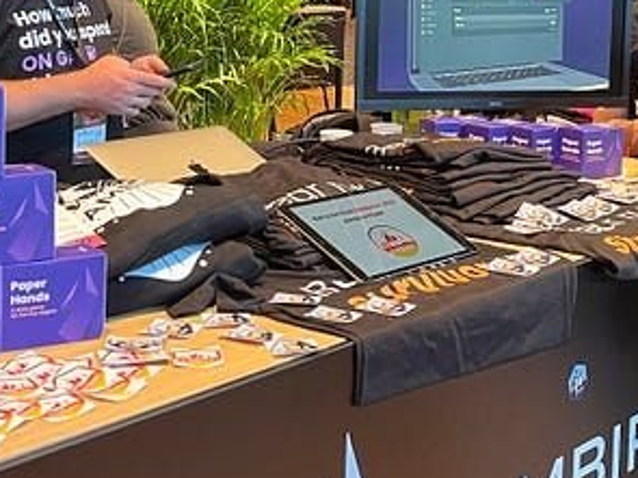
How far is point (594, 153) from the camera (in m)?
2.105
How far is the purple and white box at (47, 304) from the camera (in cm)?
127.7
